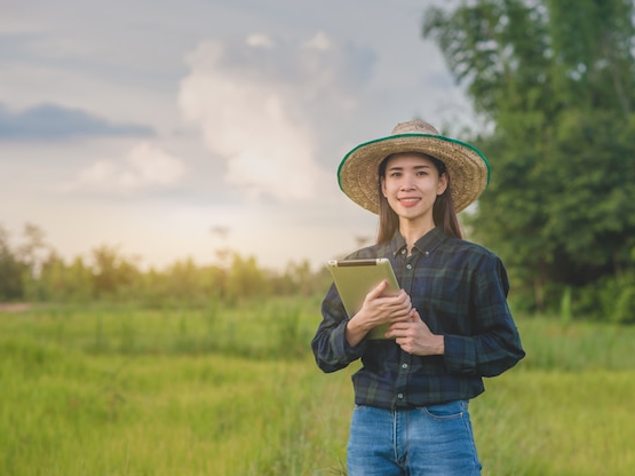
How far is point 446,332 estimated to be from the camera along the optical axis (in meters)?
2.33

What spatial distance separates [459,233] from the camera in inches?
98.6

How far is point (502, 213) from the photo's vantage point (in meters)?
23.0

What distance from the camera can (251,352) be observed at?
32.7ft

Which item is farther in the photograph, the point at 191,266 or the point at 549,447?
the point at 191,266

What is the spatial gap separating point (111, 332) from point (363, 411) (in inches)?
433

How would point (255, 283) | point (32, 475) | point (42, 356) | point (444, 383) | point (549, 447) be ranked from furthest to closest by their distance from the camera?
1. point (255, 283)
2. point (42, 356)
3. point (549, 447)
4. point (32, 475)
5. point (444, 383)

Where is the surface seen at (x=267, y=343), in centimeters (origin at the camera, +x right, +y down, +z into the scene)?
(-69, 146, 995)

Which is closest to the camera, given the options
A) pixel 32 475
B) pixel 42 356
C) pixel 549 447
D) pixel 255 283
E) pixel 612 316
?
pixel 32 475

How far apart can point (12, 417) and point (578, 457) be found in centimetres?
412

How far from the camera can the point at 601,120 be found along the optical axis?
22004 mm

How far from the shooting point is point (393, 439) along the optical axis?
222cm

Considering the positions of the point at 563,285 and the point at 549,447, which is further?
the point at 563,285

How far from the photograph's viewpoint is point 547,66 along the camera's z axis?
25.6m

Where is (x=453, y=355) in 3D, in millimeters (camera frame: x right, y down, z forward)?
(419, 361, 2202)

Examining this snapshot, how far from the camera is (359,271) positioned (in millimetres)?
2136

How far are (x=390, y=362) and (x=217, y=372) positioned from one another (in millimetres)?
5950

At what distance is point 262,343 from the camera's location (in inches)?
400

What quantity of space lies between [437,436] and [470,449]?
13 centimetres

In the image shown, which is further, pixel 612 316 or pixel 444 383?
pixel 612 316

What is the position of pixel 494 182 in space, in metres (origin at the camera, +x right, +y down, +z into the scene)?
(5.70, -1.78, 22.98)

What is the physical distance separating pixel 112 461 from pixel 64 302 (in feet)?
59.6

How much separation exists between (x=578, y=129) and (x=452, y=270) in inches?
828
